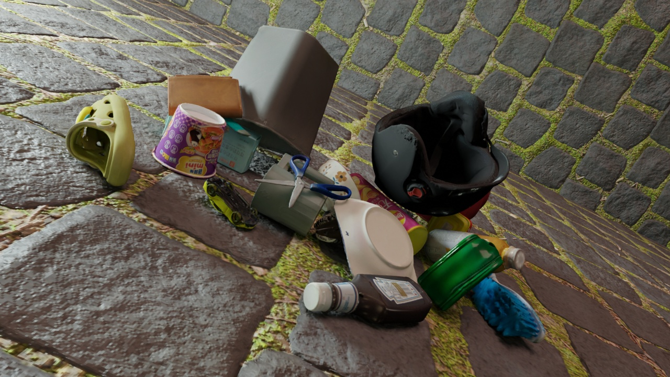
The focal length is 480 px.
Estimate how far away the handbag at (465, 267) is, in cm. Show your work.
Edge pixels: (428, 296), (492, 243)
True size ≈ 13.5 cm
Size in the image = √((492 − 428)² + (296 − 243)²) = 83 px
Depth = focal length × true size ÷ size in the image = 480 × 13.5 ÷ 83 = 78.1 cm
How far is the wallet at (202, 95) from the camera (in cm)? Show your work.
Edge pixels: (167, 94), (241, 97)
True size ≈ 13.7 cm
Size in the image = √((241 − 167)² + (97 − 94)²) = 74 px
Depth = focal length × true size ÷ size in the image = 480 × 13.7 ÷ 74 = 88.9 cm
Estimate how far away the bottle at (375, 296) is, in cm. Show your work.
Edge pixels: (302, 295), (432, 304)
True size ≈ 17.7 cm
Size in the image = √((432 − 302)² + (304 − 295)²) = 130 px
Depth = focal length × true size ÷ size in the image = 480 × 17.7 ÷ 130 = 65.4 cm
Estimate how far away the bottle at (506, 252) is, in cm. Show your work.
Edge pixels: (425, 243), (524, 259)
True size ≈ 18.6 cm
Size in the image = √((524 − 425)² + (259 − 243)²) = 100 px
Depth = focal length × true size ÷ size in the image = 480 × 18.6 ÷ 100 = 89.3 cm
